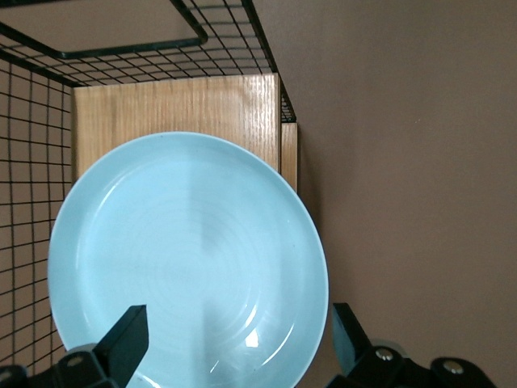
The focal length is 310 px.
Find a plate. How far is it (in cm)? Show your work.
Location: (180, 225)
Edge pixels: (48, 260), (324, 260)
Size in the image = 324 - 48 = 276 px
Real size ≈ 15.9 cm
Depth = focal length · real size / size in the image = 310 · 15.9 / 276 = 17.9 cm
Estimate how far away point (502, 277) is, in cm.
31.7
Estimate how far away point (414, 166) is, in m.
0.331
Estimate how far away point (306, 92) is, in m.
0.349
